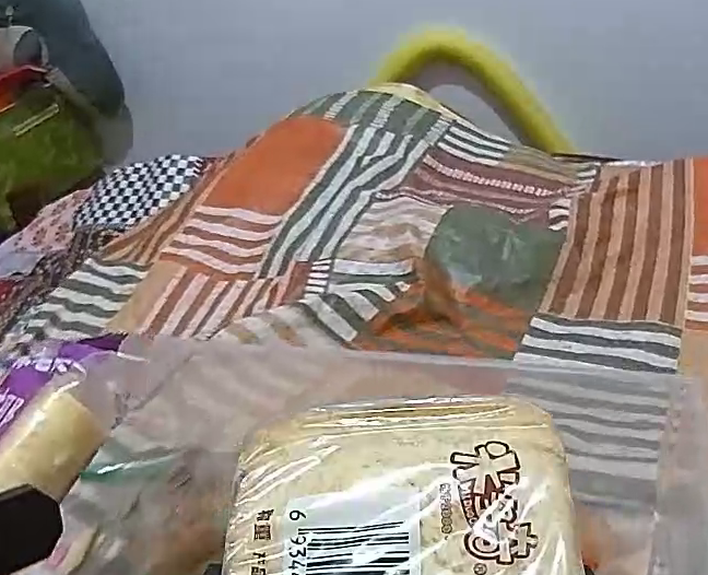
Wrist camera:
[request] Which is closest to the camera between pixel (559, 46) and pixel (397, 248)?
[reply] Pixel (397, 248).
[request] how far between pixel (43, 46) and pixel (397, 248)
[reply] 146.3 centimeters.
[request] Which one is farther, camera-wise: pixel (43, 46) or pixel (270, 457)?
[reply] Pixel (43, 46).
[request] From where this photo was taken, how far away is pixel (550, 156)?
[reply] 82.4 centimeters.
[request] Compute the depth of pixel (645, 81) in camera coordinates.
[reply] 141.3 centimeters.
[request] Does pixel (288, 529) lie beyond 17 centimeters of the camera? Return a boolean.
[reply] False
